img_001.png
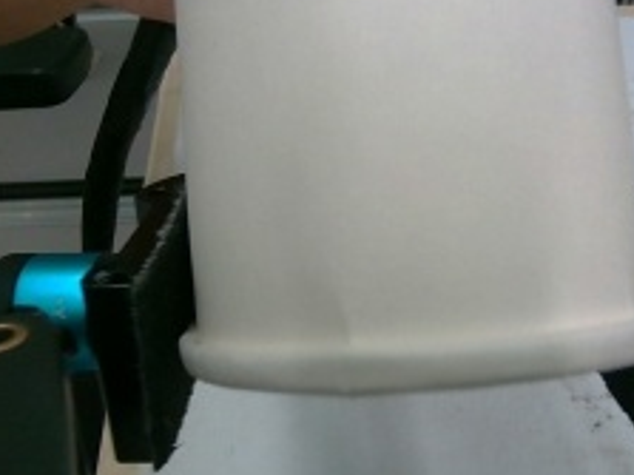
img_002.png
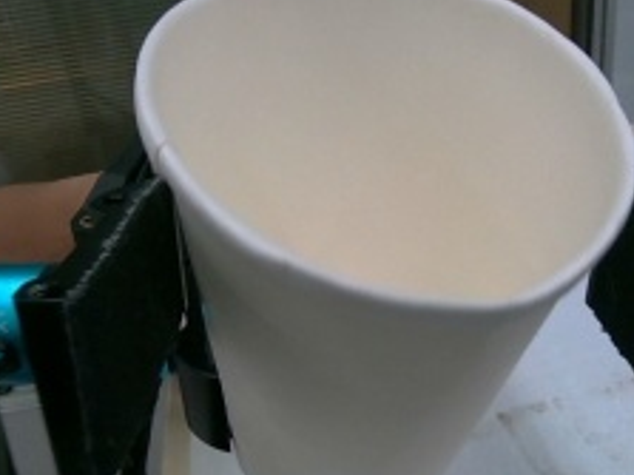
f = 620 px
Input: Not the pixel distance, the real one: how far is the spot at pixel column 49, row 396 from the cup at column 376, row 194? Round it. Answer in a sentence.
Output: Between the spot at pixel column 49, row 396 and the cup at column 376, row 194, the distance is 0.09 m.
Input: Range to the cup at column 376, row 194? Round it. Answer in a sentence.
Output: The estimated depth of the cup at column 376, row 194 from the camera is 0.14 m.
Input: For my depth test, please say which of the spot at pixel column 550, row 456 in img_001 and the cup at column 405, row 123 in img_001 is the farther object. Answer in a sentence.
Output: Of the two, the spot at pixel column 550, row 456 in img_001 and the cup at column 405, row 123 in img_001, the farther is the spot at pixel column 550, row 456 in img_001.
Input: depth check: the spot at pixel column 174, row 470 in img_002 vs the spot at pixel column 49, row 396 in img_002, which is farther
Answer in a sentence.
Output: As for the spot at pixel column 174, row 470 in img_002 and the spot at pixel column 49, row 396 in img_002, the farther away is the spot at pixel column 174, row 470 in img_002.
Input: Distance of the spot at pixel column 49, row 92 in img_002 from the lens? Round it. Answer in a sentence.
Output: The camera's distance to the spot at pixel column 49, row 92 in img_002 comes out to 1.73 m.
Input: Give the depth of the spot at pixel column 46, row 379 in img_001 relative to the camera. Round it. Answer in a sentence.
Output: The spot at pixel column 46, row 379 in img_001 sits 0.07 m from the camera.
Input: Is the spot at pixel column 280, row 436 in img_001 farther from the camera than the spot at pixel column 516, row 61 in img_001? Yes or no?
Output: yes
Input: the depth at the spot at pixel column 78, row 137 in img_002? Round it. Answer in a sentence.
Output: The photo places the spot at pixel column 78, row 137 in img_002 at a depth of 1.80 m.
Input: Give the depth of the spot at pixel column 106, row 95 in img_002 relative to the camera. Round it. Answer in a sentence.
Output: The spot at pixel column 106, row 95 in img_002 sits 1.78 m from the camera.
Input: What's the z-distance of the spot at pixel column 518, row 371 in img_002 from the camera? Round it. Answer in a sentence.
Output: The estimated depth of the spot at pixel column 518, row 371 in img_002 from the camera is 0.30 m.
